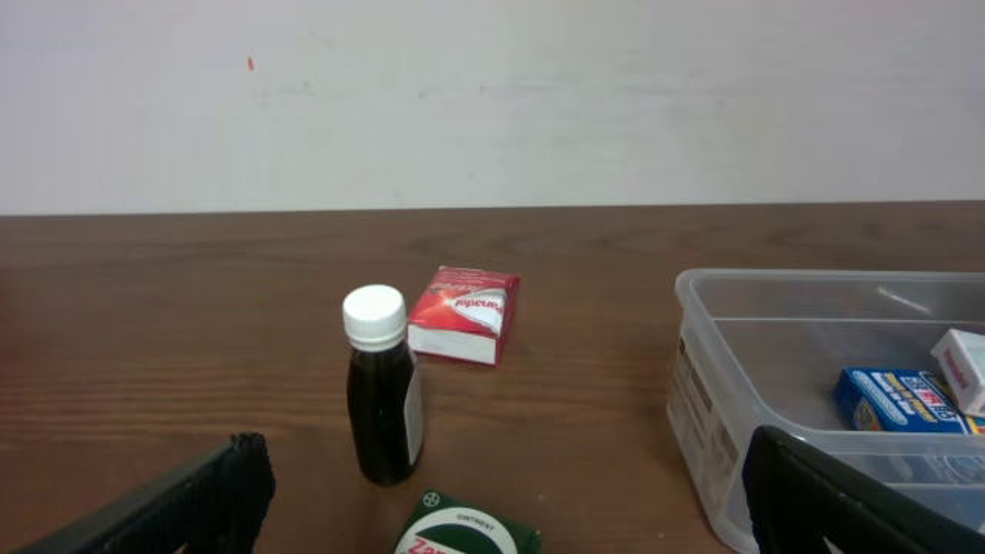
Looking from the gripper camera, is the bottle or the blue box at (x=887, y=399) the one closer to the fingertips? the bottle
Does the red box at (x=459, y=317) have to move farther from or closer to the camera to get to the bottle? closer
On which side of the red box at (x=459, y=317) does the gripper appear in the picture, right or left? right
